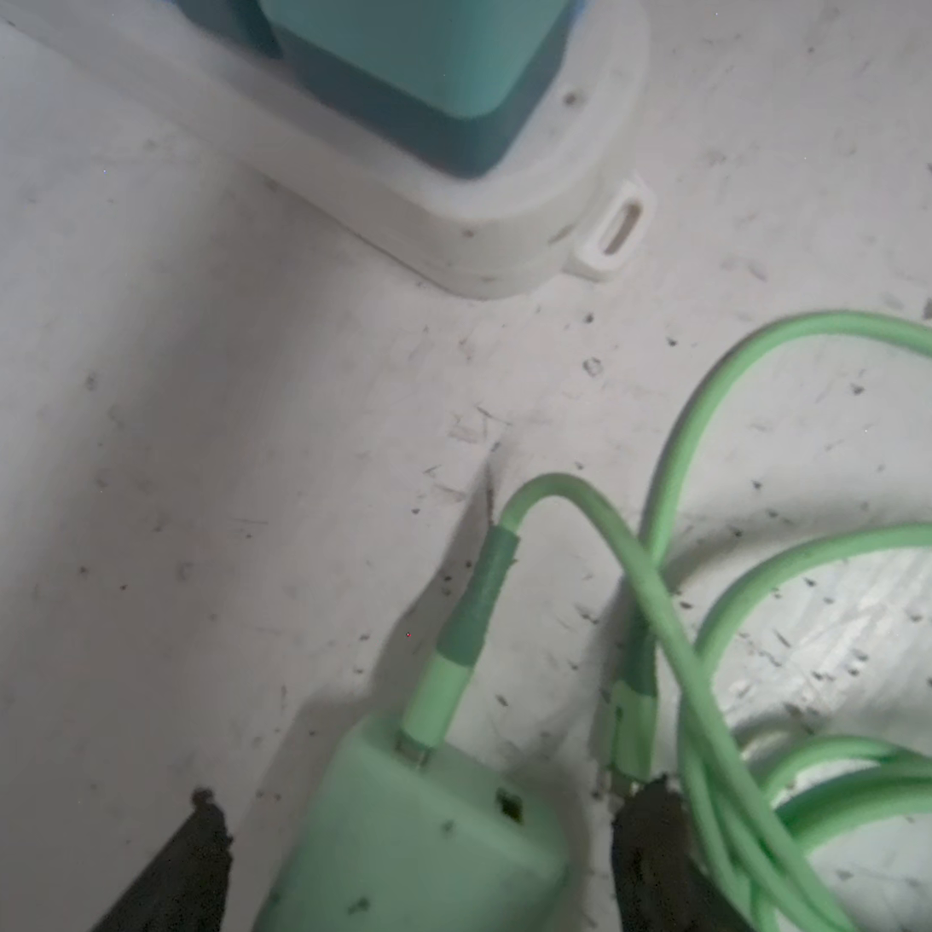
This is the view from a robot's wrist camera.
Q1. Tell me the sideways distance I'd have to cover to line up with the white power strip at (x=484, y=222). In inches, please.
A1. Right by 0.5 inches.

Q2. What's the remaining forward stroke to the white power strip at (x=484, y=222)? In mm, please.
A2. 41 millimetres.

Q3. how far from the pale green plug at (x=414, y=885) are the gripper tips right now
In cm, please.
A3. 1.0 centimetres.

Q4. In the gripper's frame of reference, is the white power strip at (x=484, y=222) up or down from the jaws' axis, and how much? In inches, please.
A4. Up by 3.3 inches.

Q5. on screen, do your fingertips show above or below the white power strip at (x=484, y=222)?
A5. Below.

